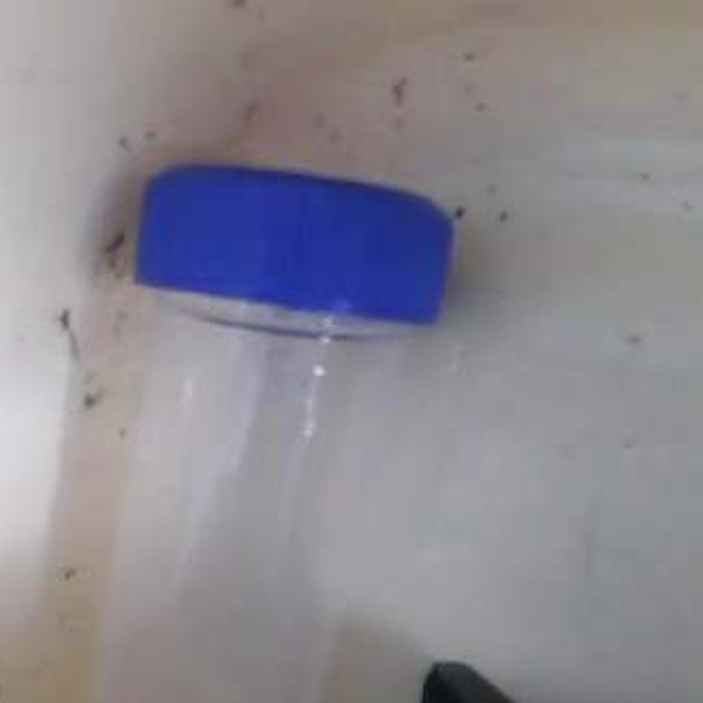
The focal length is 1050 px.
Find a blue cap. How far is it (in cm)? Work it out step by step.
Location: (287, 240)
Edge pixels: (143, 219), (450, 263)
Size in pixels = √((450 - 143)² + (263 - 219)²) = 310 px
Real size ≈ 2.9 cm
Depth = focal length × real size / size in pixels = 1050 × 2.9 / 310 = 9.8 cm
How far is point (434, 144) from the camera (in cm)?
10.8
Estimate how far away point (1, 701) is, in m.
0.12
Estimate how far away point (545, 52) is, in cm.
10.1
